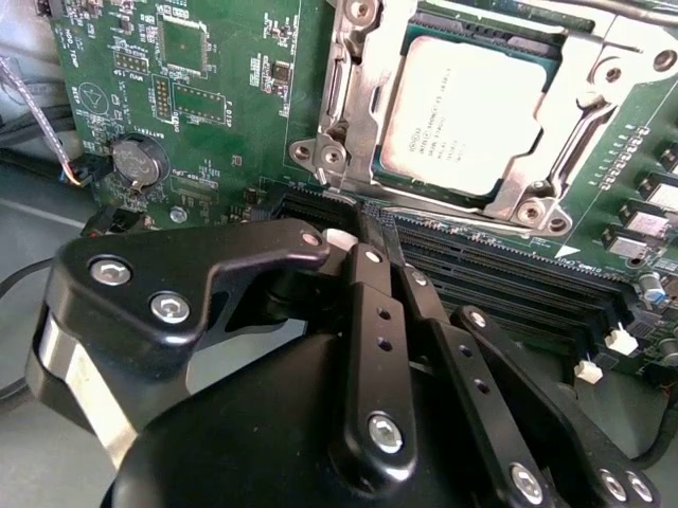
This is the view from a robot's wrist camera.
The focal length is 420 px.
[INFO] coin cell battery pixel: x=139, y=161
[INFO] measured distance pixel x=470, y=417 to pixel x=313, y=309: 5.1 cm
